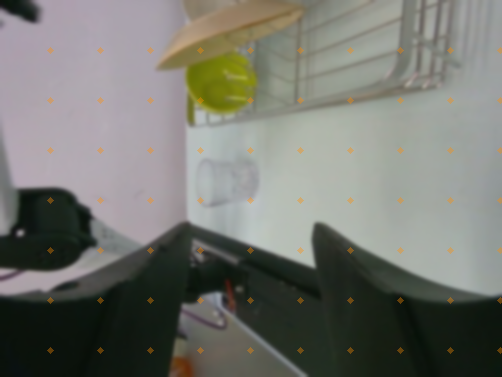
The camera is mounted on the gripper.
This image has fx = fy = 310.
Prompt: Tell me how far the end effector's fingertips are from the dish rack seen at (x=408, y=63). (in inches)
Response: 6.1

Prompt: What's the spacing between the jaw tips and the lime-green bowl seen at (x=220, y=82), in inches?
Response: 16.0

